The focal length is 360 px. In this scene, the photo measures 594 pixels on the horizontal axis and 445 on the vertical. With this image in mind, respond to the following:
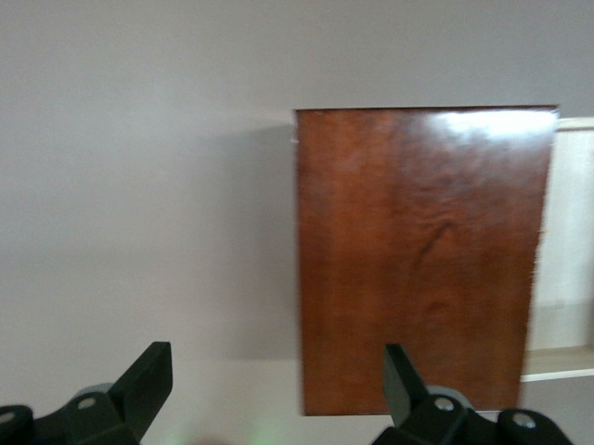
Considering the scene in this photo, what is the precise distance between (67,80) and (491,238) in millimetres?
628

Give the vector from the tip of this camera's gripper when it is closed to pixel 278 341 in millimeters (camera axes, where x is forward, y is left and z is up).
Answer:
(470, 27, -141)

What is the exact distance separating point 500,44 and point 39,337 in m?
0.903

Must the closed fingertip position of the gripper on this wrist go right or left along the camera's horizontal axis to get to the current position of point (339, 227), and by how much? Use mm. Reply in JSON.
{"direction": "right", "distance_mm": 51}

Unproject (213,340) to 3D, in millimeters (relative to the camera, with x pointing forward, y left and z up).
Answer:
(635, 154, -202)

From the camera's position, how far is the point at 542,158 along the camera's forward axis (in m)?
0.356

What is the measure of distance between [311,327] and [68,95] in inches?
20.06

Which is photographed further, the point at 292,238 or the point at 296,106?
the point at 292,238

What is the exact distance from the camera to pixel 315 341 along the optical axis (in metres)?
0.400

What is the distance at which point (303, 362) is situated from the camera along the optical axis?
0.406 m

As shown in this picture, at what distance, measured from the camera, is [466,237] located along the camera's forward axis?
37.3 centimetres

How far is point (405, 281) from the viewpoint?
0.384 metres

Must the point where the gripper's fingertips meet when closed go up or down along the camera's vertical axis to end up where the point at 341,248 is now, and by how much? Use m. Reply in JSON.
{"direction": "up", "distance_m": 0.039}

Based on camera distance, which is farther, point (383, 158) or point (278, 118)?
point (278, 118)

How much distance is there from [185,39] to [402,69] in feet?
1.077

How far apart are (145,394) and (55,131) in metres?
0.587

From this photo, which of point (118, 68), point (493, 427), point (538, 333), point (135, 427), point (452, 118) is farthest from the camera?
point (118, 68)

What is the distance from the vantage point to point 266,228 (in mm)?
591

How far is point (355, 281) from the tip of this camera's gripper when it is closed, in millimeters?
230

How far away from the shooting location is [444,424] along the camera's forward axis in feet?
0.313

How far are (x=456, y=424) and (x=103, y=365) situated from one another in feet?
2.326

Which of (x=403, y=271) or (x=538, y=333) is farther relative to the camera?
(x=538, y=333)

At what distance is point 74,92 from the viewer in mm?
549

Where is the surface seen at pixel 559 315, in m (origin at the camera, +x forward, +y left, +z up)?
(0.496, -0.361, -0.124)

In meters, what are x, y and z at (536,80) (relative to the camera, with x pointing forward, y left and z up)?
(0.541, -0.360, 0.222)

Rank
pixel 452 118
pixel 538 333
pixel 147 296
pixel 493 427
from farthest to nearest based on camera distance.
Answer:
pixel 147 296 → pixel 538 333 → pixel 452 118 → pixel 493 427

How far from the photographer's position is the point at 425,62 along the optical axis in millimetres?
536
